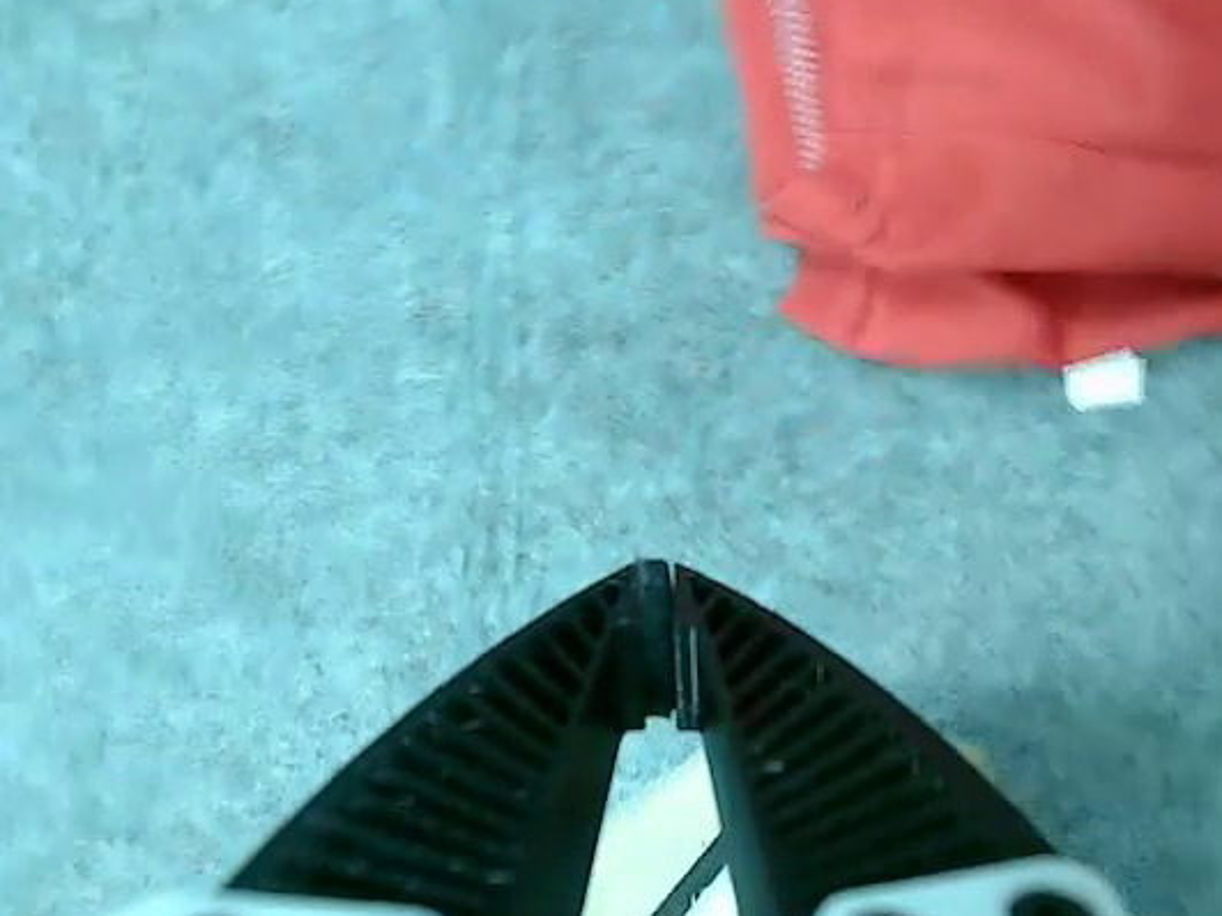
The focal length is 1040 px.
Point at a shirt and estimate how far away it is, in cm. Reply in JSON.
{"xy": [1105, 88], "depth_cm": 20.4}
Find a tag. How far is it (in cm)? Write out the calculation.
Pixel: (1105, 378)
Endpoints: (1063, 386), (1145, 376)
Size in pixels = sqrt((1145 - 1063)^2 + (386 - 376)^2) = 83 px
Real size: about 1.8 cm
Distance = focal length * real size / size in pixels = 1040 * 1.8 / 83 = 22.6 cm
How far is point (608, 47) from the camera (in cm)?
22.8
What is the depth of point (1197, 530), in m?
0.24
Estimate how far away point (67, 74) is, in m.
0.24
